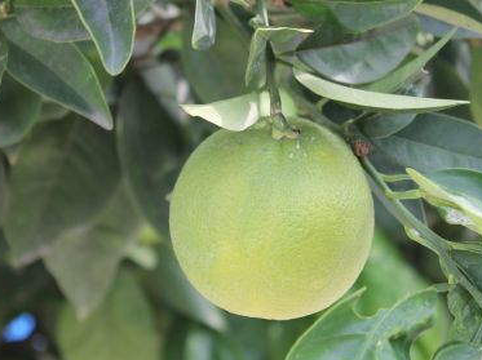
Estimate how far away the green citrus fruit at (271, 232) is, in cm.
58.5
